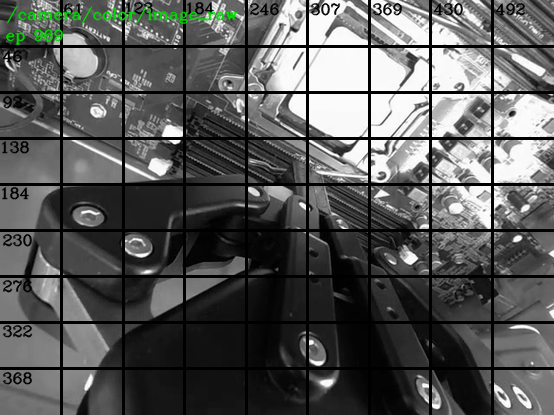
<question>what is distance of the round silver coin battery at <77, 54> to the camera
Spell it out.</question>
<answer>fifteen centimetres</answer>
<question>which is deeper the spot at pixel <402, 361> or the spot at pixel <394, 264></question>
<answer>the spot at pixel <394, 264></answer>
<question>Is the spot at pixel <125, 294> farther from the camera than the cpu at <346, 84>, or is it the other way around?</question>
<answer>the cpu at <346, 84></answer>
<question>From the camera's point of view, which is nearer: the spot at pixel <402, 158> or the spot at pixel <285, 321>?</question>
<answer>the spot at pixel <285, 321></answer>
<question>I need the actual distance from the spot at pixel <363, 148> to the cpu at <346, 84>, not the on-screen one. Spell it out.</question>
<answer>three centimetres</answer>
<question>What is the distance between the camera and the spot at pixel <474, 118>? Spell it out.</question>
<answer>seventeen centimetres</answer>
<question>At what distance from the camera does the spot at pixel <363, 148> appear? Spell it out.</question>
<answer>seventeen centimetres</answer>
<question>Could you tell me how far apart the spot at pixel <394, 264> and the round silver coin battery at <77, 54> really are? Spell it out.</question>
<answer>sixteen centimetres</answer>
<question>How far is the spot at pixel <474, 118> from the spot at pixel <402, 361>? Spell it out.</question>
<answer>fourteen centimetres</answer>
